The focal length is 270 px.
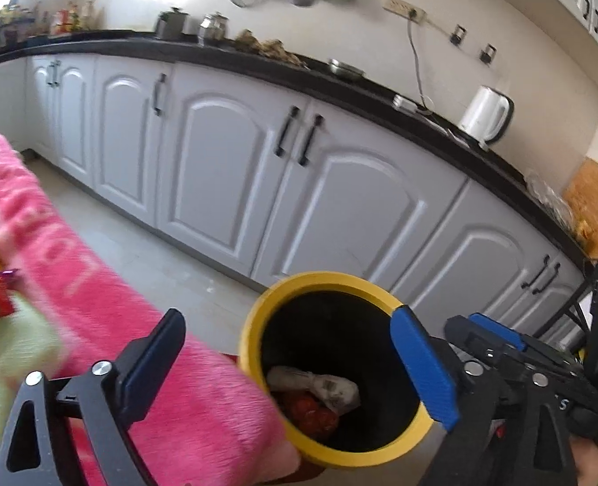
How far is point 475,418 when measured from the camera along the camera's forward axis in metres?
0.052

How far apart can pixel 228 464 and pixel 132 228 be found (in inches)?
41.91

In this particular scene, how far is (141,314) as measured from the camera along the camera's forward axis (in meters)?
0.193

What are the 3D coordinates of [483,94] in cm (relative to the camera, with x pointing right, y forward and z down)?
(65.2, 67.8, -51.2)

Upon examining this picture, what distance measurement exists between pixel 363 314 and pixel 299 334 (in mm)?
113

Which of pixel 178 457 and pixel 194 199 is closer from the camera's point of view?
pixel 178 457

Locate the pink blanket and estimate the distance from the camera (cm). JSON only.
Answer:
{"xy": [178, 384], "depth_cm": 16.5}

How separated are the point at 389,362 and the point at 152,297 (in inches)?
29.61

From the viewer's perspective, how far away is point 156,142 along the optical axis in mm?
699

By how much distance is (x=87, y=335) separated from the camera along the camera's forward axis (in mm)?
158

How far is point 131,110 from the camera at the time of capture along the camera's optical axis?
0.659 metres

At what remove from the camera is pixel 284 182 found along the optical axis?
657 mm

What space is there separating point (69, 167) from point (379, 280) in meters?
1.395

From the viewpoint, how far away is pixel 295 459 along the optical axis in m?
0.181

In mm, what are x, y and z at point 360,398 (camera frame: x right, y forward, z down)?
(108, 401, 264)

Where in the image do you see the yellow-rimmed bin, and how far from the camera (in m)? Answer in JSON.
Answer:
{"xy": [260, 313], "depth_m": 0.303}

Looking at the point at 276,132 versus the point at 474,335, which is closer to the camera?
the point at 474,335

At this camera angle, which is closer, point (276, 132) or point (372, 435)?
point (372, 435)

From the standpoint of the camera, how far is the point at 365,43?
2.730 ft
